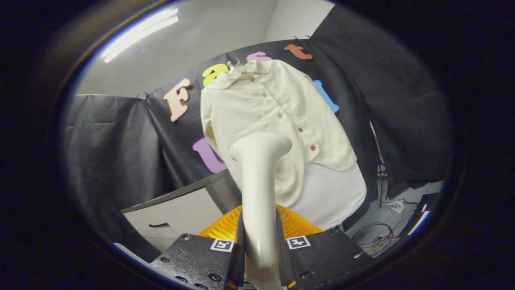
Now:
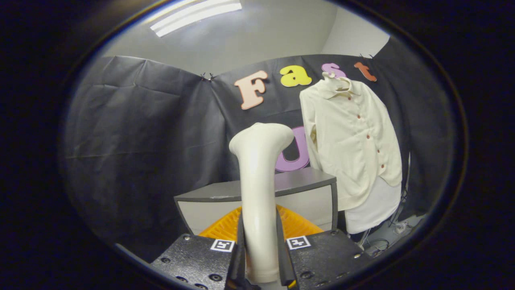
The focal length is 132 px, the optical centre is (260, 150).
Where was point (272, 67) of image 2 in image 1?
[197, 72]
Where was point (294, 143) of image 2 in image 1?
hidden
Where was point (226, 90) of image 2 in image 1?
[158, 106]
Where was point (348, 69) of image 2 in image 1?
[277, 53]
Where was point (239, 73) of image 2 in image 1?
[168, 86]
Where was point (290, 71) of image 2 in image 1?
[212, 71]
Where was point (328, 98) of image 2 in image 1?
[226, 87]
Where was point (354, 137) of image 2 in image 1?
[260, 122]
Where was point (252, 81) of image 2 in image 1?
[177, 91]
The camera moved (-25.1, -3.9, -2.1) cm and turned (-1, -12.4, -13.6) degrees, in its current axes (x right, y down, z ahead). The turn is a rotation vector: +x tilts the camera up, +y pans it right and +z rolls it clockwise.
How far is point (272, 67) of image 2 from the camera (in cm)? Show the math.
In image 1: (197, 72)
Lens distortion: too large to triangulate
Depth: about 86.9 cm
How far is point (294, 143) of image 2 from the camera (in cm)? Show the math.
In image 1: hidden, so can't triangulate
Depth: about 79.3 cm
